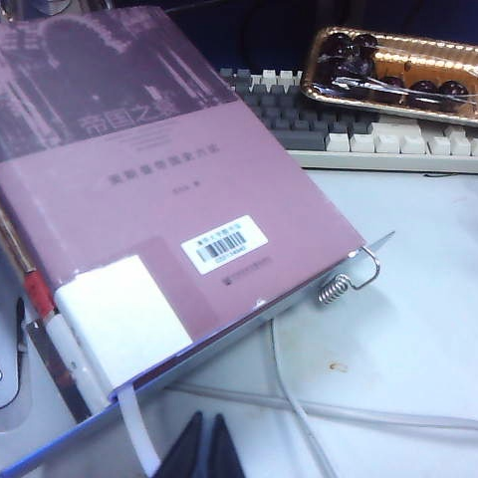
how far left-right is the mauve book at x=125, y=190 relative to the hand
52 mm to the left.

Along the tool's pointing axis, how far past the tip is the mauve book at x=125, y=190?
135 mm along the approach axis.

